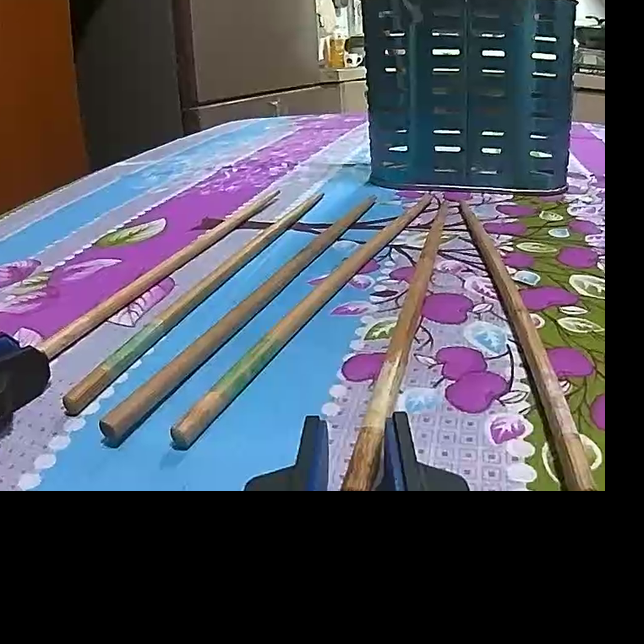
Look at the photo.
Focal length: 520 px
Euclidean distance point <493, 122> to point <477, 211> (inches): 2.7
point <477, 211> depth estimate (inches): 11.8
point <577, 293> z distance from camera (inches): 7.6
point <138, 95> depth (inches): 40.9
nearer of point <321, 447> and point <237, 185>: point <321, 447>
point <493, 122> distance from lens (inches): 12.6
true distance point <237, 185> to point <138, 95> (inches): 29.5
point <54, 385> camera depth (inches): 6.6
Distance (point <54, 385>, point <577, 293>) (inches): 8.2
